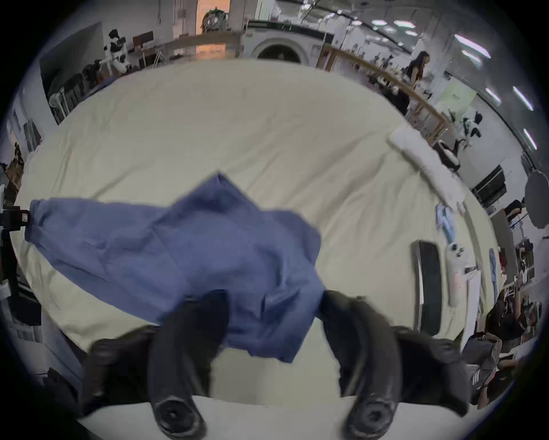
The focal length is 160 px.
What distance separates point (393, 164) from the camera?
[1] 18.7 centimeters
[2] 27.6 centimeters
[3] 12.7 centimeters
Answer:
2
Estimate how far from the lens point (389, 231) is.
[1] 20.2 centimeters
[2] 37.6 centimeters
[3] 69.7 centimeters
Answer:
1
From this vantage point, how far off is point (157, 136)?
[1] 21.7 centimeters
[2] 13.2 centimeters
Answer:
1
